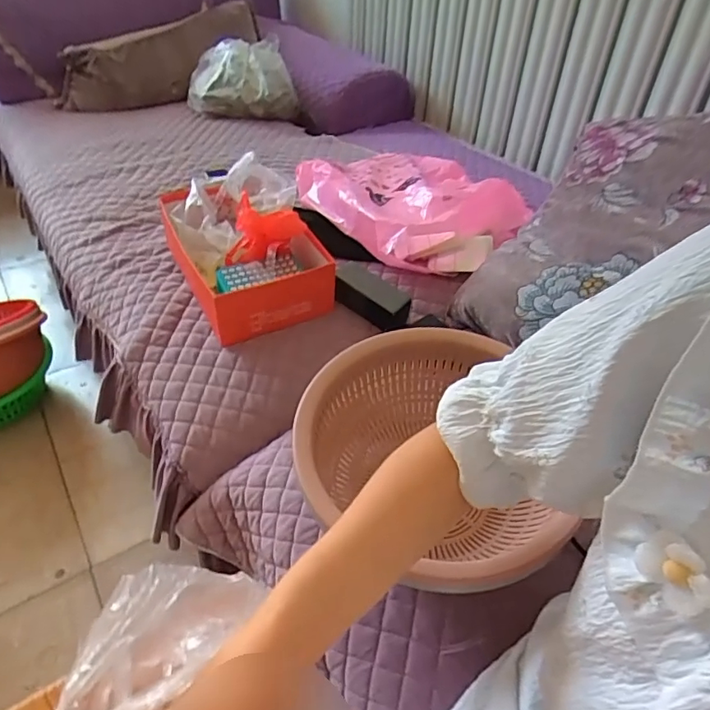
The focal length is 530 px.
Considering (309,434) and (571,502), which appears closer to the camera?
(571,502)

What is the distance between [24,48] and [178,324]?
1.413 meters

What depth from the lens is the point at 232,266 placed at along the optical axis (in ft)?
2.683

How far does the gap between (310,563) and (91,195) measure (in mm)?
1075

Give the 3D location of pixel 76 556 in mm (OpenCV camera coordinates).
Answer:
(-529, 384, 1004)

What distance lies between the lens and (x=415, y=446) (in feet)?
1.306

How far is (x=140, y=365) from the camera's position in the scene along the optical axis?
0.778 m

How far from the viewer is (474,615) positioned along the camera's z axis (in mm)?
526

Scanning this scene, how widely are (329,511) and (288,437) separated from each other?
22.2 centimetres

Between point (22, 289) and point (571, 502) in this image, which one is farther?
point (22, 289)

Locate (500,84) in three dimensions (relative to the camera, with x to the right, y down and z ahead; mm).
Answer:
(344, -642, 1251)

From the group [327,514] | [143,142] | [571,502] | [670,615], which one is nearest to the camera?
[670,615]

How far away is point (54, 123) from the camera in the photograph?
4.817 ft

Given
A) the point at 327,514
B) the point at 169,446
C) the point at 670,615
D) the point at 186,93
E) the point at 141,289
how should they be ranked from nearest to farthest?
1. the point at 670,615
2. the point at 327,514
3. the point at 169,446
4. the point at 141,289
5. the point at 186,93

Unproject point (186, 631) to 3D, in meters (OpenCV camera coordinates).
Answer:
(-0.115, 0.189, 0.361)

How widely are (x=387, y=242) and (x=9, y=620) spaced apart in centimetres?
91.3

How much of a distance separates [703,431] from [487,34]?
122.1cm

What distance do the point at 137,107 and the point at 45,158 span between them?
15.13 inches

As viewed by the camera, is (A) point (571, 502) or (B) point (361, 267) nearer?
(A) point (571, 502)

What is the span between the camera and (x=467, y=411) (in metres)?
0.379

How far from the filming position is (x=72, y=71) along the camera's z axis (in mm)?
1422

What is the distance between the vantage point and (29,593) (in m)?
0.948

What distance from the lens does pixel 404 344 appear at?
0.605m
